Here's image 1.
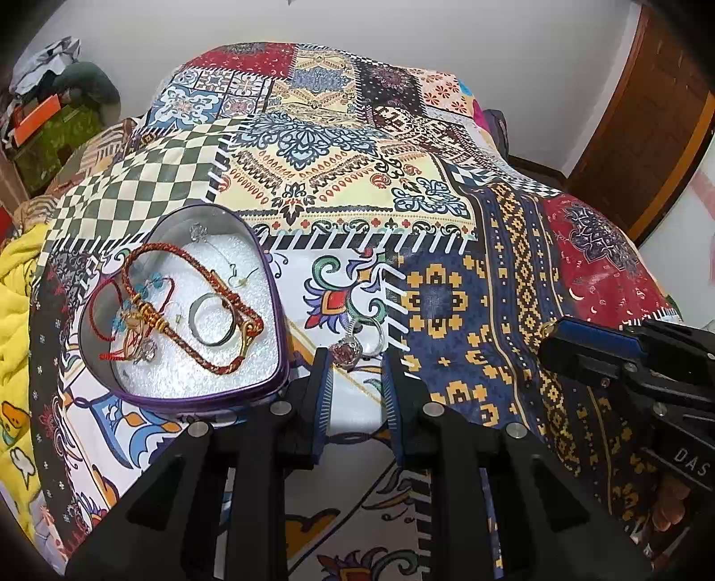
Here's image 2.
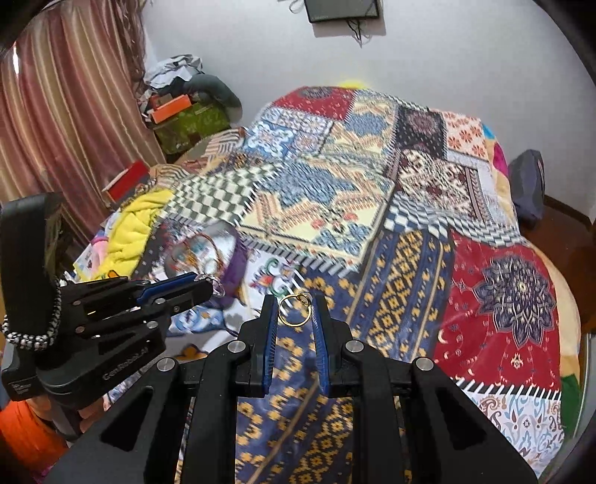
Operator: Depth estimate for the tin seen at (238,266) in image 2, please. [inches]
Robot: The tin seen at (238,266) in image 2 sits about 9.8 inches away.
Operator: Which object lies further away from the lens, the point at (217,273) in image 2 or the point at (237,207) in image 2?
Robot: The point at (237,207) in image 2 is farther.
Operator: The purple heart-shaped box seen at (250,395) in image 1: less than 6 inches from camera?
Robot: Yes
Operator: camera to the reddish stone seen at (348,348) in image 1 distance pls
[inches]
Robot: Maybe 5.2 inches.
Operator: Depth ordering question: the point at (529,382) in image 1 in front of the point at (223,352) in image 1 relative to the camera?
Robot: No
